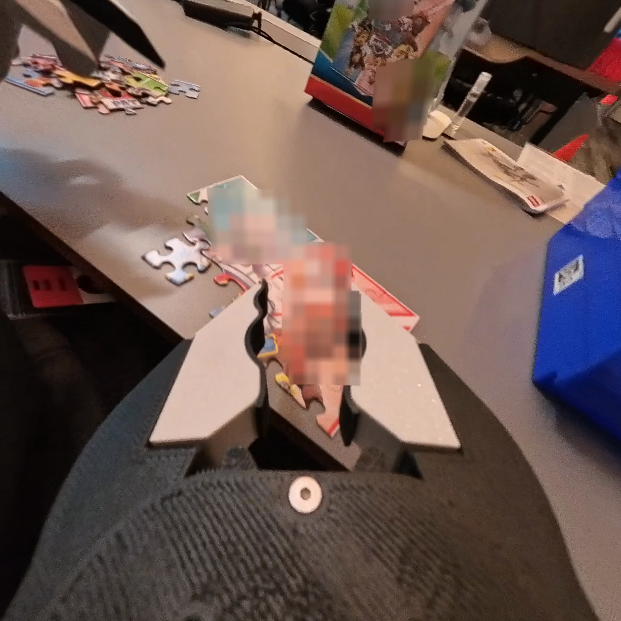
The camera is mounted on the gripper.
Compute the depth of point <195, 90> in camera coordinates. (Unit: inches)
Somewhere near 14 in.
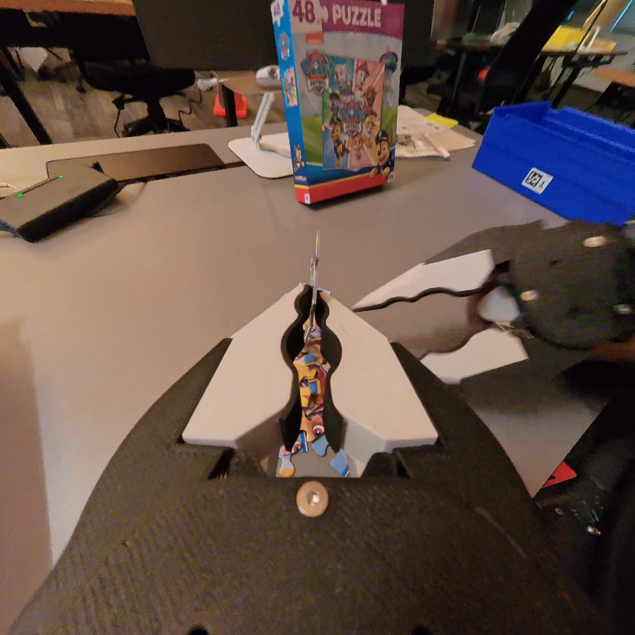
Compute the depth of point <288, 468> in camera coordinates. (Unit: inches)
Somewhere near 8 in.
